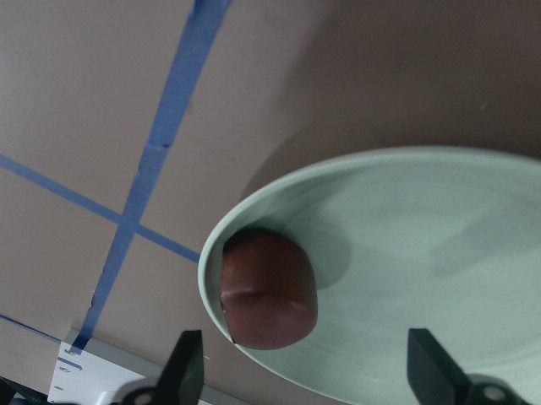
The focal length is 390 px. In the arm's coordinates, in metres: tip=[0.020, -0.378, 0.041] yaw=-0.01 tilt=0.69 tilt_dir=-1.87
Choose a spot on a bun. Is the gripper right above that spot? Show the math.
Bun: pixel (269, 290)
Where the gripper would land: (307, 322)
Gap right in the picture ≈ -0.016 m
Gap up in the picture ≈ 0.021 m
Picture right, in the arm's axes = (cos(yaw), sin(yaw)) = (cos(-0.01), sin(-0.01)) = (1.000, -0.010)
Picture up, in the arm's axes = (-sin(yaw), cos(yaw)) = (0.010, 1.000)
Move = gap right × picture right + gap up × picture up = -0.016 × (1.000, -0.010) + 0.021 × (0.010, 1.000) = (-0.016, 0.021) m
Goal = tip + move = (0.020, -0.378) + (-0.016, 0.021) = (0.004, -0.357) m
Distance to move = √((-0.016)² + 0.021²) = 0.026 m
Lined up (within 0.02 m)? 0.026 ≥ 0.02, so no
